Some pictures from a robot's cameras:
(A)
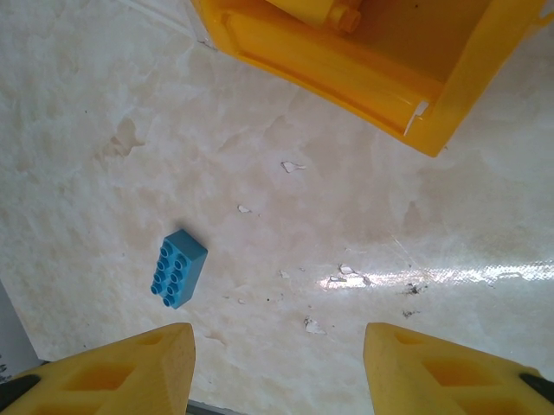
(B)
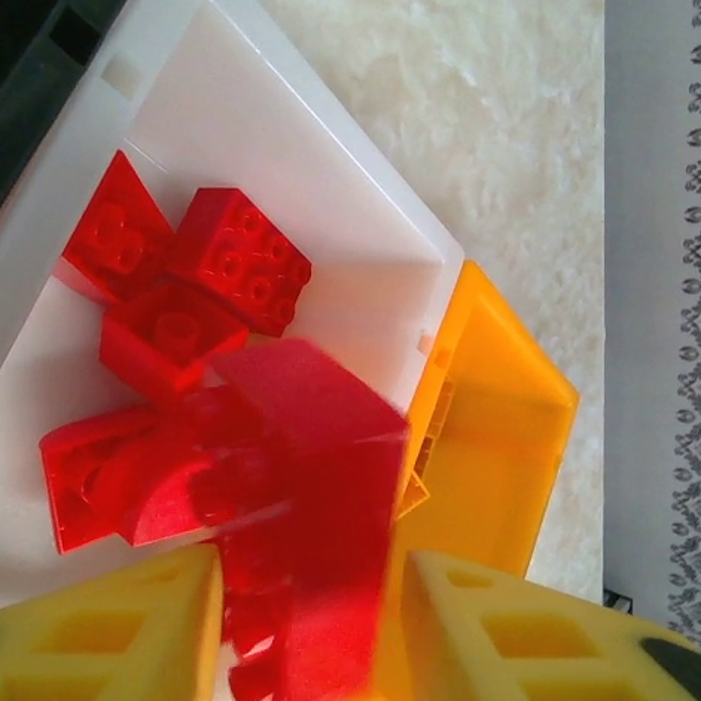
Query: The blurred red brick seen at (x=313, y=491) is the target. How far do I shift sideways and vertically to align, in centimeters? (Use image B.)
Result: left: 0.0 cm and up: 2.4 cm
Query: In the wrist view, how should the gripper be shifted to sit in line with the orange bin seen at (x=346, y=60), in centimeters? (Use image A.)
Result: right: 2.7 cm and up: 6.8 cm
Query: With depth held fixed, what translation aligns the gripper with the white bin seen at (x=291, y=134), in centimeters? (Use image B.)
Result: left: 0.6 cm and up: 5.9 cm
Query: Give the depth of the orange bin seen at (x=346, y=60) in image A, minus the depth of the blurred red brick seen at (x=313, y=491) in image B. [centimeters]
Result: 5.5 cm
